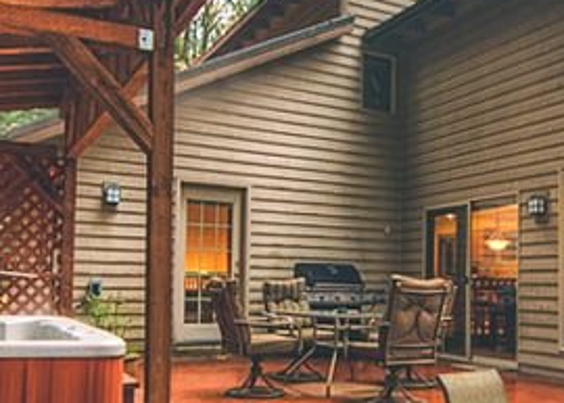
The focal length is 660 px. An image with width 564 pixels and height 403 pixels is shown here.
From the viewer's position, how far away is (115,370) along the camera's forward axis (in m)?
2.81

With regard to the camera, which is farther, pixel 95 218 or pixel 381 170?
pixel 381 170

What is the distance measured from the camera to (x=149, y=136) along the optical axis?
2.66 m

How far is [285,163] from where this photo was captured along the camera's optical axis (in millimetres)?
7880

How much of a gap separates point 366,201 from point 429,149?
98cm

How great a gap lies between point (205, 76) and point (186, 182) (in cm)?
116

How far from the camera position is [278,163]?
7836 mm

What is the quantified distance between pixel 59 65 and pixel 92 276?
2.66 meters

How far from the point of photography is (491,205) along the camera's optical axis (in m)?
7.32

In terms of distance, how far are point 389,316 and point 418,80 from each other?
15.0 feet

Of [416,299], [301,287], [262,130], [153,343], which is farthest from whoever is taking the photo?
[262,130]

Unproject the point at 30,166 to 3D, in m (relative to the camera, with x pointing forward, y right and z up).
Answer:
(5.74, -2.22, 0.31)

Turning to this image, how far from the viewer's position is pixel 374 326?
16.8 ft

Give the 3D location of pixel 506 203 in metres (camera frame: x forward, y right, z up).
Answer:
(7.09, 2.33, -0.04)

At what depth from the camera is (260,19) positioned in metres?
11.1

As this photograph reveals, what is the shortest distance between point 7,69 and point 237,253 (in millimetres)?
3637

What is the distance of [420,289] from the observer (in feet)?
15.8

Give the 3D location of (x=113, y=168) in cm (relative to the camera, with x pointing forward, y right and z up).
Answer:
(688, -177, 34)

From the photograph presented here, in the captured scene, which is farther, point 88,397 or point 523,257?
point 523,257

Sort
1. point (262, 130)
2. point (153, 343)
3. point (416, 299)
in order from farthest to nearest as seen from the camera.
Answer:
point (262, 130) → point (416, 299) → point (153, 343)

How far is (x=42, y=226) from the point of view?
580 cm

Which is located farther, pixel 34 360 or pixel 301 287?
pixel 301 287

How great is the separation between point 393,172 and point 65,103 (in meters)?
4.59
